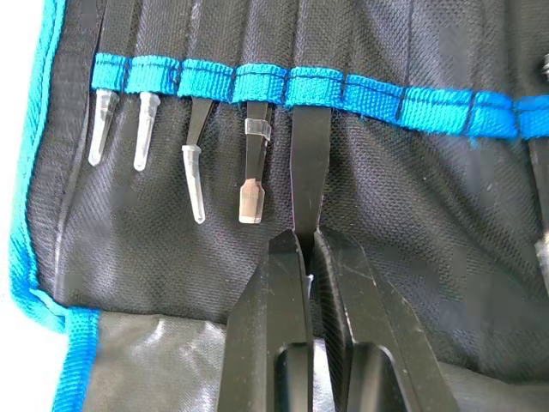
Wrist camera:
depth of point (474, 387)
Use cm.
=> 9.9 centimetres.
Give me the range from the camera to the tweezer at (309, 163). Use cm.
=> 10.3 centimetres.
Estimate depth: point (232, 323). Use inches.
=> 2.5 inches.
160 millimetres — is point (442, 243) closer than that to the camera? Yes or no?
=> Yes.
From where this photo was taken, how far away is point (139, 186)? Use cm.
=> 10.9 centimetres.
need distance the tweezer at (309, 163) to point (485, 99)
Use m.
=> 0.057 metres.
